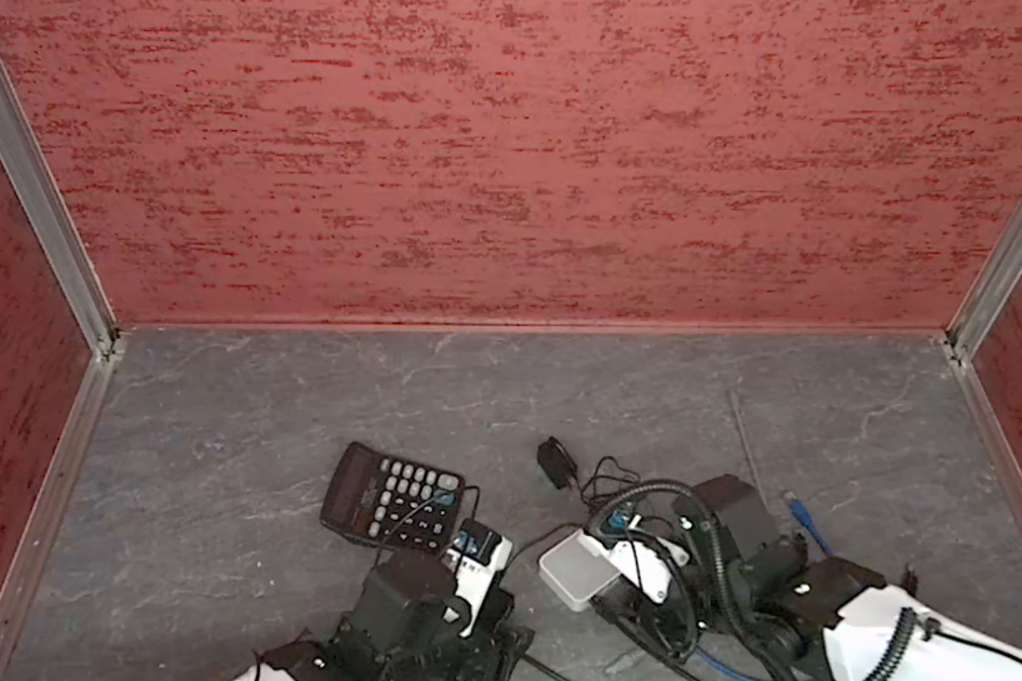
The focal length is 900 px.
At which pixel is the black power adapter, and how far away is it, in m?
(554, 459), 1.062 m
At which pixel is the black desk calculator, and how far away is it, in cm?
(375, 496), 103.7 cm
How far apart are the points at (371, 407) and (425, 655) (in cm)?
48.3
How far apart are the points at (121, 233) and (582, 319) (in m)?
0.62
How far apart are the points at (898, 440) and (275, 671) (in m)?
0.85
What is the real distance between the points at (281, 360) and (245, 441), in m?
0.14
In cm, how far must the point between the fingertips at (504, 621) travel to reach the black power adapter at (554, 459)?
25.0
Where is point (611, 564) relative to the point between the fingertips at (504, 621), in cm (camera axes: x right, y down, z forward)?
9.2, -6.9, -8.7
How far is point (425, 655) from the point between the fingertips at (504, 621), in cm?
15.3
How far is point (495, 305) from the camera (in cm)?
125.4
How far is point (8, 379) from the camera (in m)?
1.05
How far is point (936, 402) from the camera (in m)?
1.18
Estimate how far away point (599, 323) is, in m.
1.28
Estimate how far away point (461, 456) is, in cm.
111.2
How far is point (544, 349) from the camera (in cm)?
123.4
